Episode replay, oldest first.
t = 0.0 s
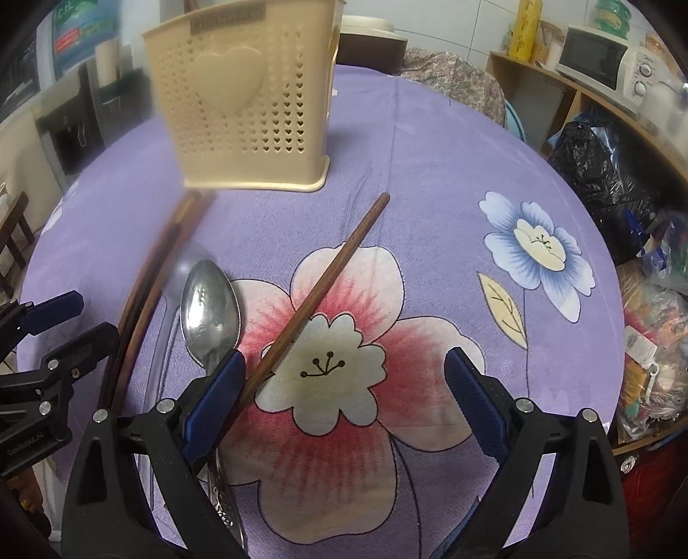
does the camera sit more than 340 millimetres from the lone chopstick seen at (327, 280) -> No.
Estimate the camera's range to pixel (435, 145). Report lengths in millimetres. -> 277 millimetres.
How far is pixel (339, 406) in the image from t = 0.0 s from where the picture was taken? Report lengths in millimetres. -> 114 millimetres.
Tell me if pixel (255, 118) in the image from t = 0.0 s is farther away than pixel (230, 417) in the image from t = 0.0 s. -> Yes.
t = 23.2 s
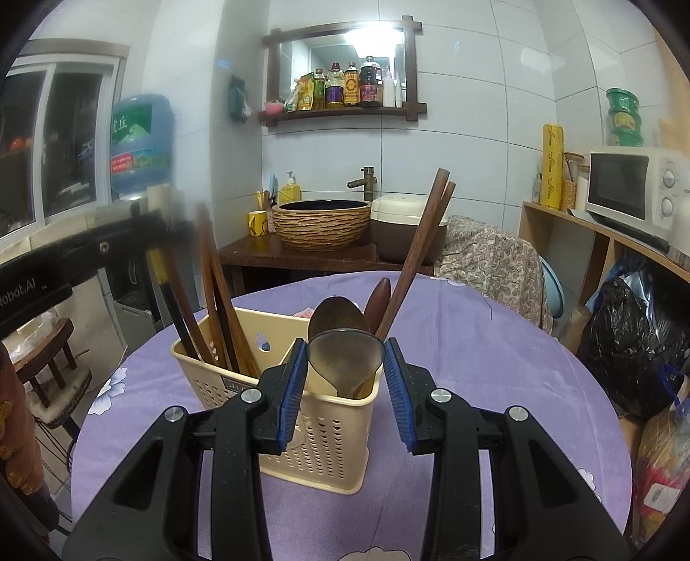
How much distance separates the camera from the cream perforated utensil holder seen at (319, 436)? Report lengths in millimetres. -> 145 millimetres.
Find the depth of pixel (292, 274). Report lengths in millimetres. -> 1219 millimetres.
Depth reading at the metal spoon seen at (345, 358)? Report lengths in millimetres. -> 115 millimetres.
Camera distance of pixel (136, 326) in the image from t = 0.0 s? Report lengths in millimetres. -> 121 millimetres.
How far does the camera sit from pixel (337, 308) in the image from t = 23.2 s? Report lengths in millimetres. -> 140 millimetres.
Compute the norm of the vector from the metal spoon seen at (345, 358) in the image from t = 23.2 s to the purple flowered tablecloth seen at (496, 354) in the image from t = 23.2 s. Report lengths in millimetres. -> 347 millimetres.
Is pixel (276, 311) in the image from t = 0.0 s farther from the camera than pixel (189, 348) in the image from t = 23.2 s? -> No.
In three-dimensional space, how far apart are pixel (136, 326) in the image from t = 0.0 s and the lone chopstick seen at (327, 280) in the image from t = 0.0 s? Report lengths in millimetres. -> 123 millimetres.
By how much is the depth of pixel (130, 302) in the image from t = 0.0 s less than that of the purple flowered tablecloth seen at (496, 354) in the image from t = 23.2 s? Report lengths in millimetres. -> 225 millimetres.
